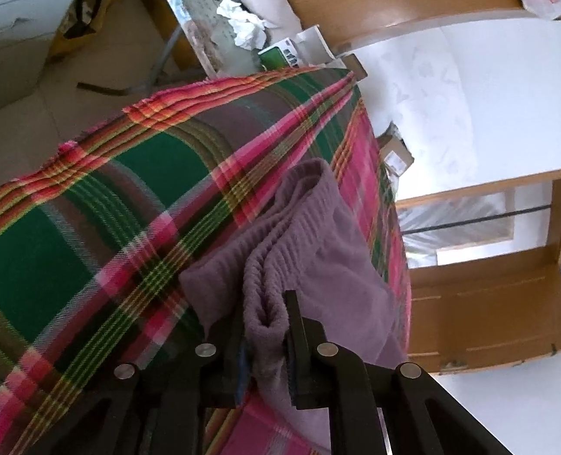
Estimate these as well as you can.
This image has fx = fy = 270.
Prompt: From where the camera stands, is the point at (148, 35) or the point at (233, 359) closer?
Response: point at (233, 359)

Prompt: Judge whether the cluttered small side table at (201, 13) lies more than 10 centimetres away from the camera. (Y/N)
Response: Y

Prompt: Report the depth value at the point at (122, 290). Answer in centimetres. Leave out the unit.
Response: 8.4

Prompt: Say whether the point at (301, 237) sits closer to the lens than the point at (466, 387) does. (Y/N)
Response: Y

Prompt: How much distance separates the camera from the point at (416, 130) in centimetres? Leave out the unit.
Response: 130.6

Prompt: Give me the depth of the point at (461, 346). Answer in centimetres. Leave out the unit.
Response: 129.9

